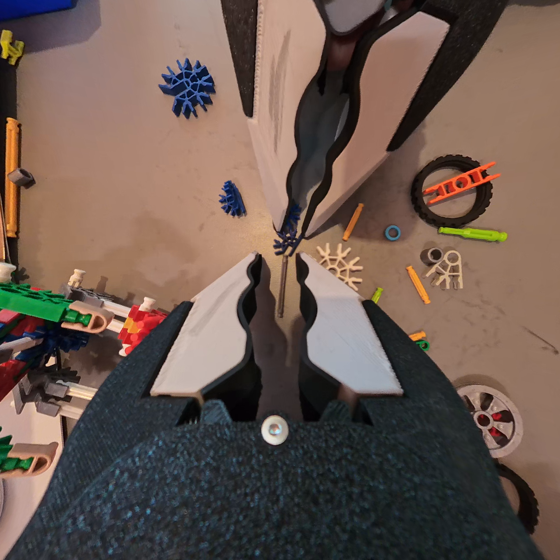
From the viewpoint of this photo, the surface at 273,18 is 8.2 cm away.
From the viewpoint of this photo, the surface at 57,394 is 13.2 cm away.
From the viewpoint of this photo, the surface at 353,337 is 7.9 cm away.
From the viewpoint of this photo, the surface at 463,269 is 14.9 cm away.
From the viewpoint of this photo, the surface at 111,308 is 13.9 cm away.
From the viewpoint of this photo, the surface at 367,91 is 9.3 cm away.
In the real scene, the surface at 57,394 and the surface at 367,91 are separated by 21.5 cm, point to point.
